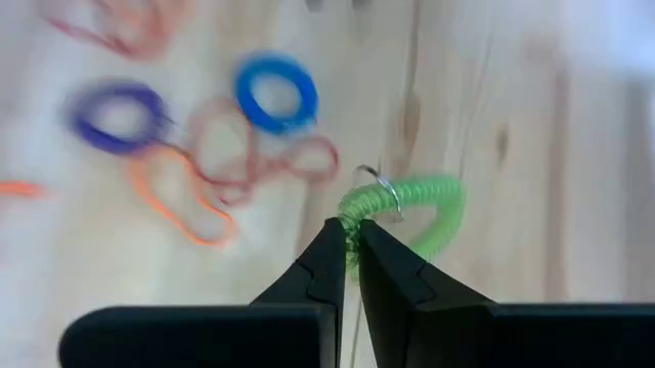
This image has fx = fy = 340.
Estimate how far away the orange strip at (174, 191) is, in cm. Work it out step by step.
Real span ≈ 7.1 cm
Edge pixels: (145, 150), (212, 244)
Span in pixels = √((212 - 145)² + (244 - 150)²) = 115 px
Distance = focal length × real span / span in pixels = 340 × 7.1 / 115 = 21.0 cm
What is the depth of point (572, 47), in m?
0.247
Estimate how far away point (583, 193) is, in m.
0.229
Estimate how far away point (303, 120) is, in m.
0.211
